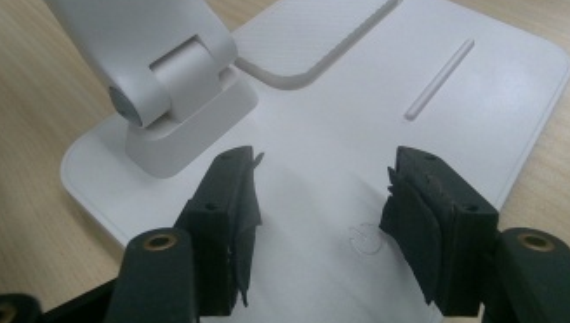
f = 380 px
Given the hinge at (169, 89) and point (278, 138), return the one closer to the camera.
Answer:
The hinge at (169, 89).
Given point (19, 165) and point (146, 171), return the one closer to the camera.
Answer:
Point (146, 171).
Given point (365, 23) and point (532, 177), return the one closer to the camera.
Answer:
Point (532, 177).
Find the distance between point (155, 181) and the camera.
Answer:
About 4.7 inches.
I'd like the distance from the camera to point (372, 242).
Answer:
About 4.2 inches.
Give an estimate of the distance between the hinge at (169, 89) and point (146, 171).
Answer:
About 1.2 inches.
